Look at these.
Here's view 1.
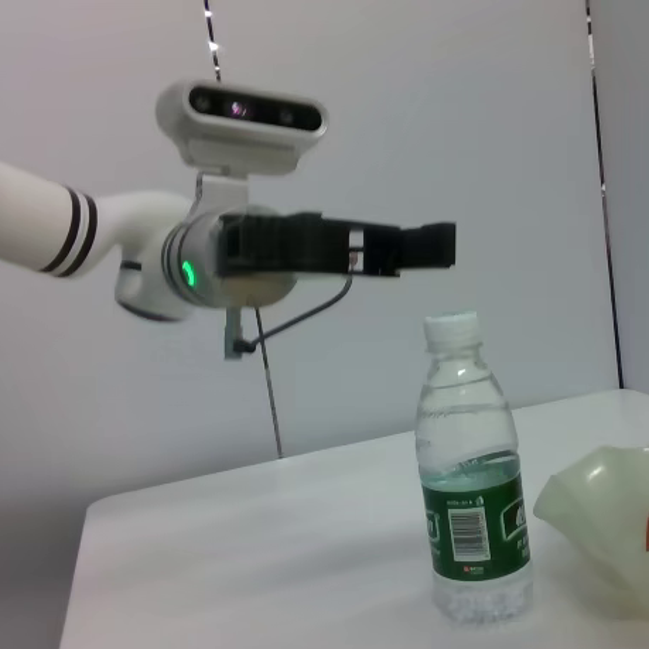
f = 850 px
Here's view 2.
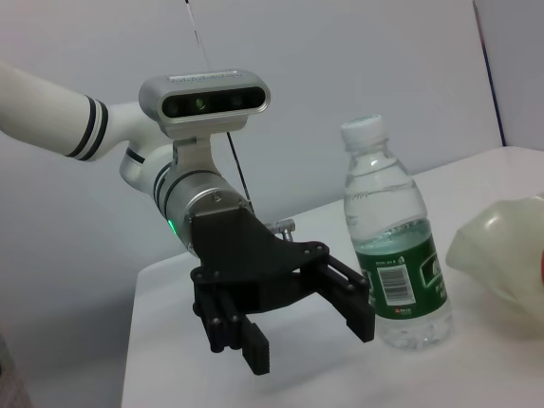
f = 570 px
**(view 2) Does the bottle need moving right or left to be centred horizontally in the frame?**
Left.

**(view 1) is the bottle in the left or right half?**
Right.

